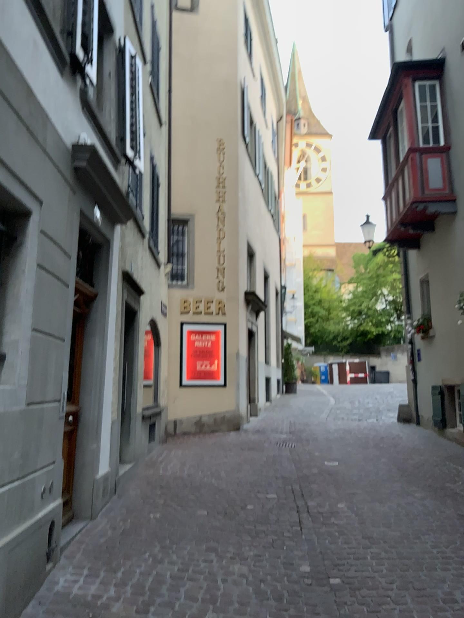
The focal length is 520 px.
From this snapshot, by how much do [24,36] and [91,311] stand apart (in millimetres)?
2446

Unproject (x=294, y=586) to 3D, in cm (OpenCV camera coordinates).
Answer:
(41, 186, 346)

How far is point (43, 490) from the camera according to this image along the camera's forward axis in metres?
3.35

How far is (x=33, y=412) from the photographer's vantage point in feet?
10.2

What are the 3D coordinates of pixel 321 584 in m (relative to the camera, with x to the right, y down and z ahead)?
(0.60, 1.87, 3.50)

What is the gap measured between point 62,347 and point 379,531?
3.07 m

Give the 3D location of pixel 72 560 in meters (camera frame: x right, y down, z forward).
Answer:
(-1.13, 1.78, 3.65)

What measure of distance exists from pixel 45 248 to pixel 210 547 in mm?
2550

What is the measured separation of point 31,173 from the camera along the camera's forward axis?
2959mm

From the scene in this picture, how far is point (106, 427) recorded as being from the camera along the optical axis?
493 centimetres

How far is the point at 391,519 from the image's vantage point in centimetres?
476

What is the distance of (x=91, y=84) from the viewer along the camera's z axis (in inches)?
163

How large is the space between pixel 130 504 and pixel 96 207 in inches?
108

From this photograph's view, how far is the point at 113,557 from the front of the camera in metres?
3.73

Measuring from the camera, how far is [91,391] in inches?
185

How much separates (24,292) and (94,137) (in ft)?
6.25

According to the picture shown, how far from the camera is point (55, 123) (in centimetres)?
341
